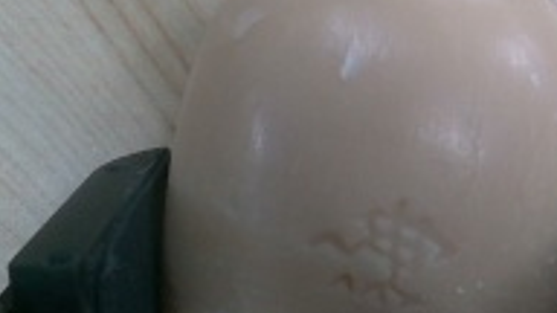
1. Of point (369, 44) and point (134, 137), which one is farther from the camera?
Point (134, 137), by depth.
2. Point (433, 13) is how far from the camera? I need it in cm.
Looks like 7 centimeters.
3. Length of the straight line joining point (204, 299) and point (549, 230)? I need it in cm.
It's about 4 centimeters.
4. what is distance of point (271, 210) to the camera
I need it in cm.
It's roughly 7 centimeters from the lens.
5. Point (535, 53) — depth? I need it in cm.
Roughly 7 centimeters.
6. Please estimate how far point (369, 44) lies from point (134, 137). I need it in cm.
My estimate is 5 centimeters.
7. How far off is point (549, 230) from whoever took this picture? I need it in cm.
That's 7 centimeters.
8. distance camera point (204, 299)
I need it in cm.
Looks like 8 centimeters.
